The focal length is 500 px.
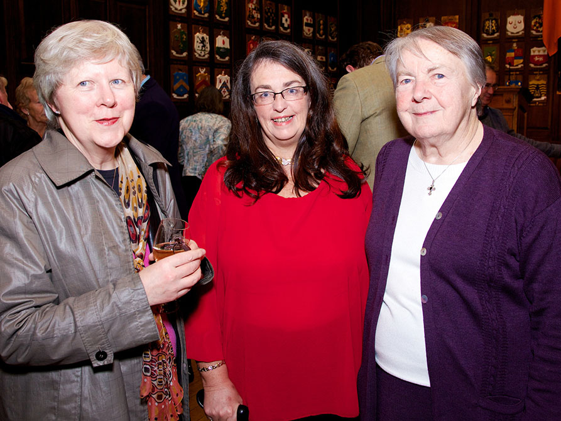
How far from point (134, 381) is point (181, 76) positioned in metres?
5.49

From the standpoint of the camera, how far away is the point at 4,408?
4.59 ft

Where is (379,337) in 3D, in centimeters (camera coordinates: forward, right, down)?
(163, 32, 41)

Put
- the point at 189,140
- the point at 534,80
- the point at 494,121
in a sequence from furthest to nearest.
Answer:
the point at 534,80 → the point at 189,140 → the point at 494,121

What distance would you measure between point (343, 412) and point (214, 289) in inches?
24.3

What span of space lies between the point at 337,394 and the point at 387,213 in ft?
2.15

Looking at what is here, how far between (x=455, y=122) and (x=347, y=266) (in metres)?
0.59

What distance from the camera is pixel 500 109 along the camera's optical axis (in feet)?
20.6

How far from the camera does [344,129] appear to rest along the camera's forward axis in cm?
277

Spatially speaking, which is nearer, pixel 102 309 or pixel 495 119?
pixel 102 309

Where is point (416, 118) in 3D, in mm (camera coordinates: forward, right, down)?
(1529, 415, -281)

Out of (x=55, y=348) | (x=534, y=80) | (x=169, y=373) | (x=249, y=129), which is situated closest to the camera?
(x=55, y=348)

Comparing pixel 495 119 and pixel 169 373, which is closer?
pixel 169 373

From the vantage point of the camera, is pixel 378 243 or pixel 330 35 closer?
pixel 378 243

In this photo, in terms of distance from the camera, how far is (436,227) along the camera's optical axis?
147 cm

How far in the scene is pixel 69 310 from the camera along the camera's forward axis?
4.20 ft

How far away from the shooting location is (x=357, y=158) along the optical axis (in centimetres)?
290

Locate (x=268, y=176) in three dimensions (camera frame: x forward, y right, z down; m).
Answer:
(1.79, -0.04, -0.12)

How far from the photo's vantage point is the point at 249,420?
5.70 ft

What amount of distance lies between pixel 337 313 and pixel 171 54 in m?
5.35

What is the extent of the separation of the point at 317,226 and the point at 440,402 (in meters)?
0.66

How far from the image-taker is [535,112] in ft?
27.8

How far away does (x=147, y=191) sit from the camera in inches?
67.8
